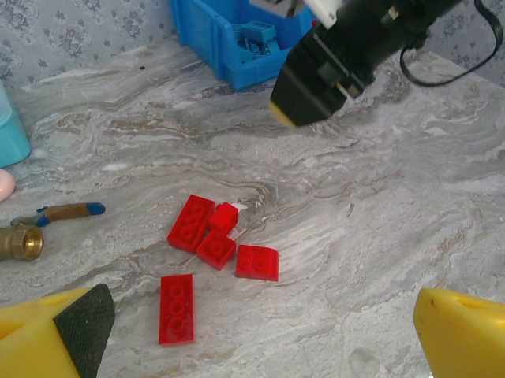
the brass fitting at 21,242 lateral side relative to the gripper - left
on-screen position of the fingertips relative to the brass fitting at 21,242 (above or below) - below
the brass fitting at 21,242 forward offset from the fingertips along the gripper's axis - 19 cm
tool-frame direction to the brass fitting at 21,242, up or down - down
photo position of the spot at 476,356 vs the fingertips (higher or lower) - lower
